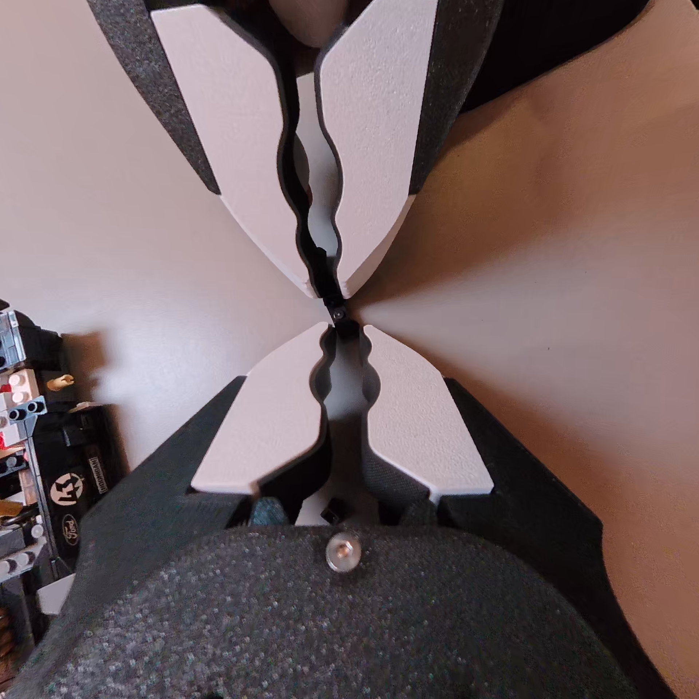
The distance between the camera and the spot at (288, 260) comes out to 0.11 meters.
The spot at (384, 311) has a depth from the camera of 0.15 meters.
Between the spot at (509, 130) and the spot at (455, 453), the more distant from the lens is the spot at (509, 130).
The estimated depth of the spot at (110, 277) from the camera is 0.16 meters.
